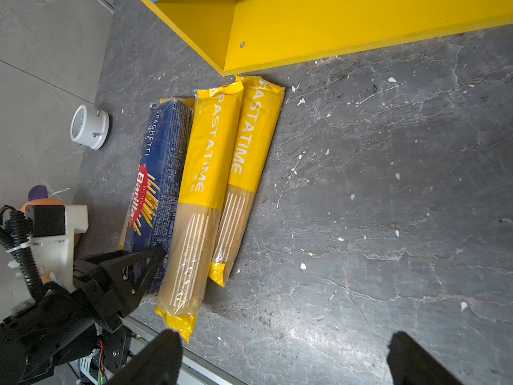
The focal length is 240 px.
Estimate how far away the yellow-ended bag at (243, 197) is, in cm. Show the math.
True size ≈ 24.6 cm
Edges: (231, 269), (264, 80)
Size in the image = √((264 - 231)² + (269 - 80)²) = 192 px
Depth = focal length × true size / size in the image = 240 × 24.6 / 192 = 30.8 cm
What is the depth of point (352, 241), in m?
0.264
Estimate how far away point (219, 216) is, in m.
0.310
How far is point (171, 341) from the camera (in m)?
0.086
